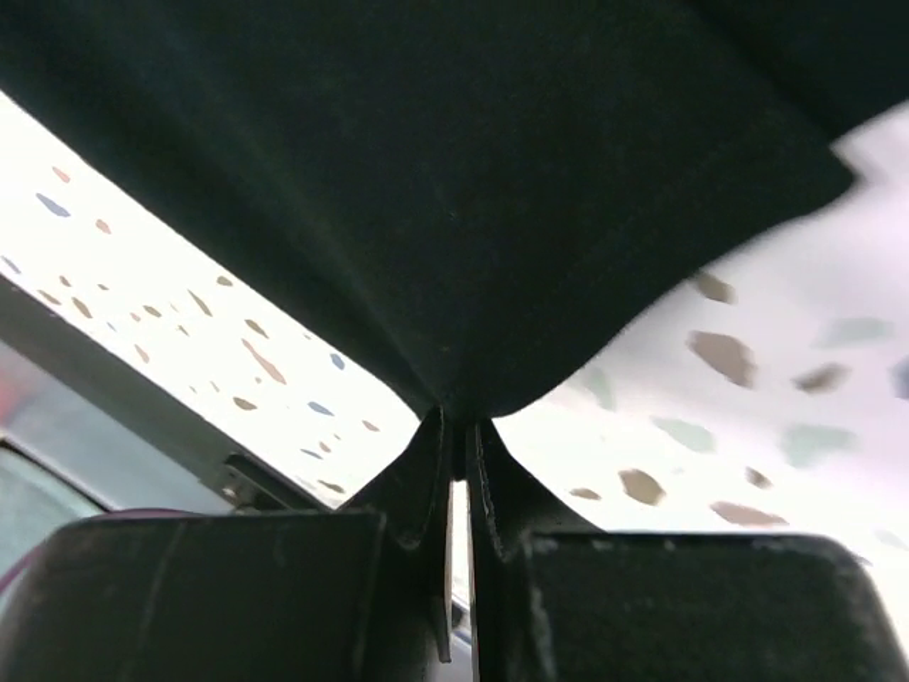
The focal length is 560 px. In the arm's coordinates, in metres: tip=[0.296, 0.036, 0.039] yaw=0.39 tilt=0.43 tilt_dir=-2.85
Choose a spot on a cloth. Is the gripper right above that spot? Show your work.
Cloth: at (455, 213)
Where the gripper would land: (497, 352)
Gap right in the image ≈ -0.017 m
Gap up in the image ≈ 0.037 m
Image right, in the arm's axes = (cos(yaw), sin(yaw)) = (cos(0.39), sin(0.39)) = (0.925, 0.380)
Image up, in the arm's axes = (-sin(yaw), cos(yaw)) = (-0.380, 0.925)
Move = gap right × image right + gap up × image up = -0.017 × (0.925, 0.380) + 0.037 × (-0.380, 0.925) = (-0.030, 0.028) m
New position = tip + move = (0.296, 0.036) + (-0.030, 0.028) = (0.266, 0.064) m
Length of the move = √((-0.030)² + 0.028²) = 0.041 m
Lined up (within 0.02 m)? 0.041 ≥ 0.02, so no
